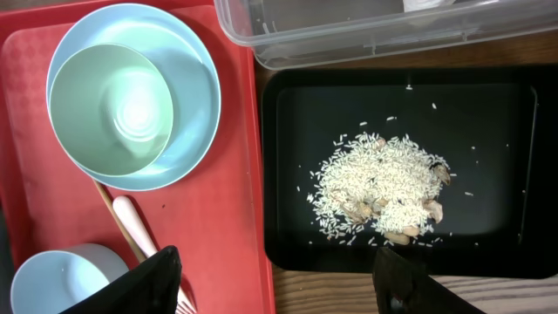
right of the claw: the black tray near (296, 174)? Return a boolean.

true

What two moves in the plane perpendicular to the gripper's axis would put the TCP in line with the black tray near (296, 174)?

Go 0.8 inches to the right and 2.7 inches down.

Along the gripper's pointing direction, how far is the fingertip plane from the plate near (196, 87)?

That'd be 8.7 inches.

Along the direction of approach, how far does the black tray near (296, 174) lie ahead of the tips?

7.4 inches in the pointing direction.

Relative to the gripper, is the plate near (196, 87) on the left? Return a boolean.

true

